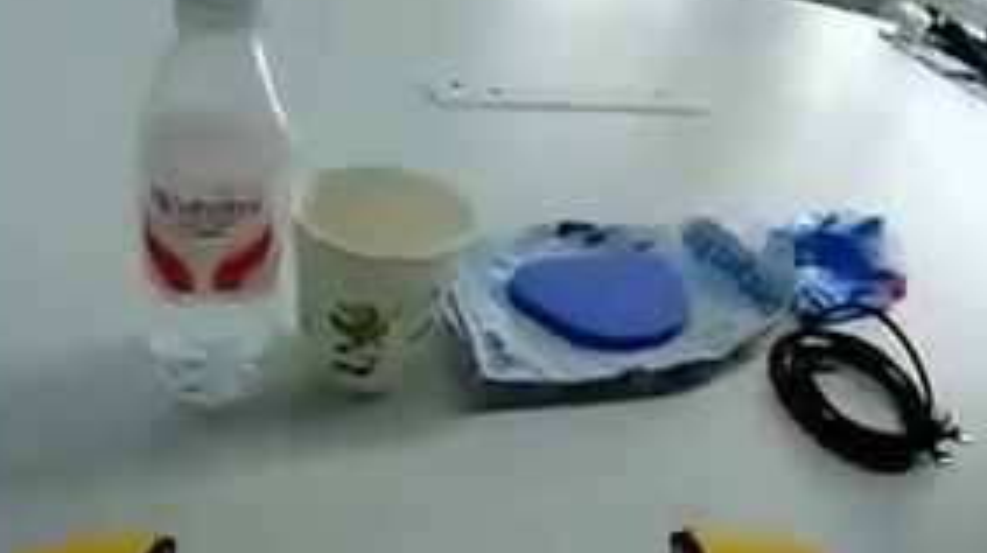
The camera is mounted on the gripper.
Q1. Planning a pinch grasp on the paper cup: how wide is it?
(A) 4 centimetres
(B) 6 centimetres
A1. (B) 6 centimetres

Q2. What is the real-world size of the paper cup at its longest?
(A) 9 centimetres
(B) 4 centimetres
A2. (A) 9 centimetres

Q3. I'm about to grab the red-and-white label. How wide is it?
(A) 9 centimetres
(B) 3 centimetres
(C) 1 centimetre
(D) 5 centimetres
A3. (D) 5 centimetres

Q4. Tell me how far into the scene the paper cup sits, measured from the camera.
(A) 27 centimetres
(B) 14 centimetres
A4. (A) 27 centimetres

